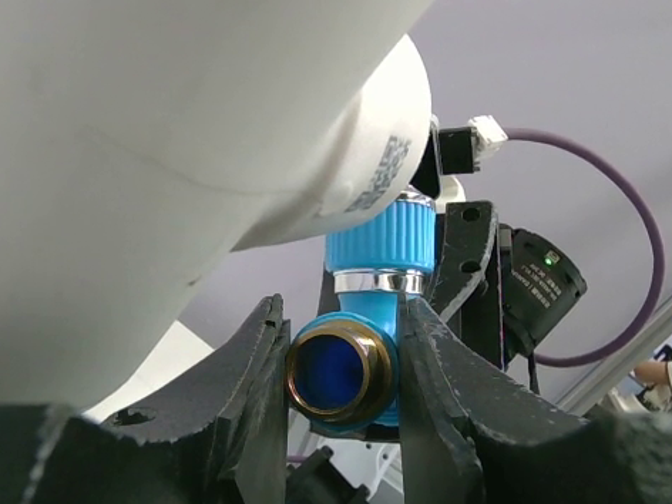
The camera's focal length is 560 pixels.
Q: Camera distance of the surface at (639,258)?
[1] 0.676 meters
[2] 0.197 meters
[3] 0.365 meters
A: 1
Q: Let me know the depth of the surface at (631,160).
[1] 0.644 meters
[2] 1.543 meters
[3] 0.997 meters
A: 1
Q: Estimate how far from the lens the surface at (312,375) is.
[1] 0.152 meters
[2] 0.251 meters
[3] 0.055 meters
[4] 0.092 meters
A: 4
Q: Distance from camera to the surface at (299,386): does it exceed 0.041 meters?
[1] No
[2] Yes
A: 2
Q: between the surface at (490,329) and the surface at (255,393) which is further from camera
[1] the surface at (490,329)
[2] the surface at (255,393)
A: 1
Q: Q: distance between the surface at (639,258) and the surface at (299,386)?
[1] 1.378 meters
[2] 0.703 meters
A: 2
Q: Guess how far the surface at (79,440) is from the lens.
[1] 0.033 meters
[2] 0.020 meters
A: 1
